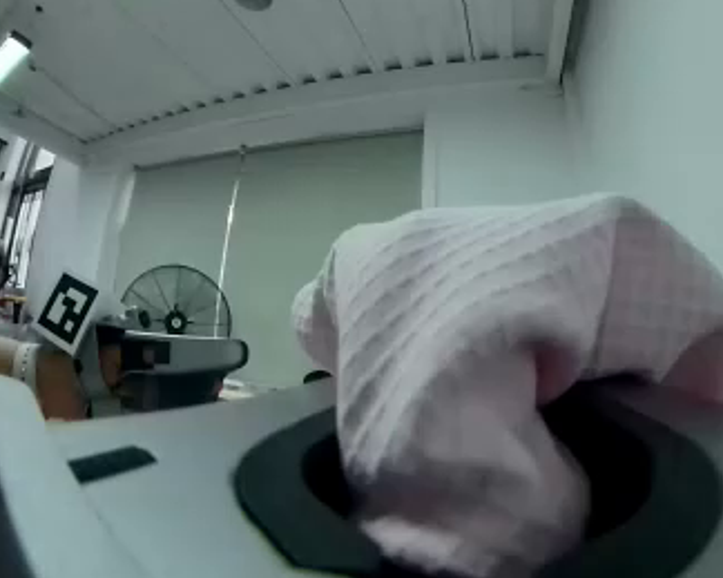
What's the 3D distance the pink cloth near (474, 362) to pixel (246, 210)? Approximately 3.00m
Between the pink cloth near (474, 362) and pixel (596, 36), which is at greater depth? Pixel (596, 36)
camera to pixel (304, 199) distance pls Approximately 2.60m
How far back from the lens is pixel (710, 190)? Approximately 0.48m
